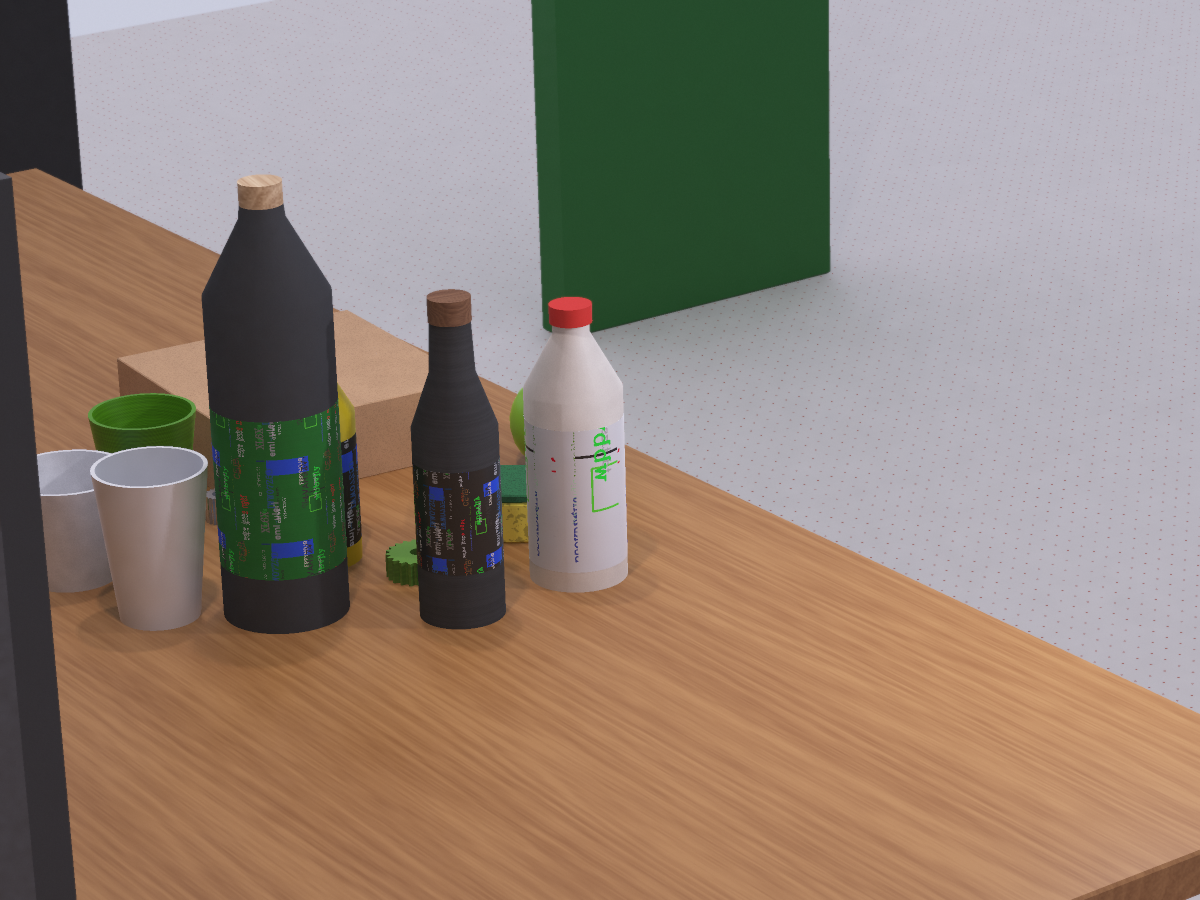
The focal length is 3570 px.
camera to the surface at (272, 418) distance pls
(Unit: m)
2.40 metres
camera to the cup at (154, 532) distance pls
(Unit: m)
2.43 metres
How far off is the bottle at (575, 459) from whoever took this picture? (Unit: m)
2.47 metres
